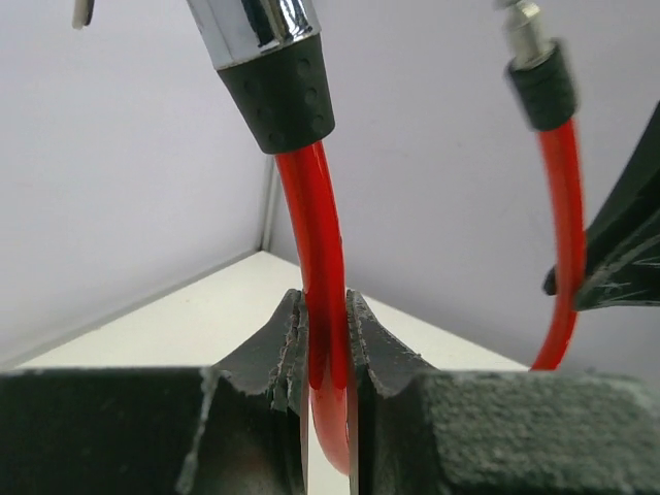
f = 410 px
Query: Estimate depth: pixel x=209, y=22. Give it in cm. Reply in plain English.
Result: The distance between the lens and pixel x=209, y=22 is 8.5 centimeters.
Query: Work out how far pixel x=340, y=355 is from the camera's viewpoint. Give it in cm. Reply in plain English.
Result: Relative to the camera, pixel x=340, y=355 sits at a depth of 12.4 centimeters.
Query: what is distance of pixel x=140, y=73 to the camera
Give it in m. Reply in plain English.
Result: The camera is separated from pixel x=140, y=73 by 0.551 meters.
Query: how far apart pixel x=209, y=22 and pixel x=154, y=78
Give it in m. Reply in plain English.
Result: The direct distance between pixel x=209, y=22 and pixel x=154, y=78 works out to 0.570 meters.
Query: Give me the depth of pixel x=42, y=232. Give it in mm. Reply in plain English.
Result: Pixel x=42, y=232 lies at roughly 508 millimeters from the camera.
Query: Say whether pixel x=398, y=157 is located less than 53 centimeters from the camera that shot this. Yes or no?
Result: No
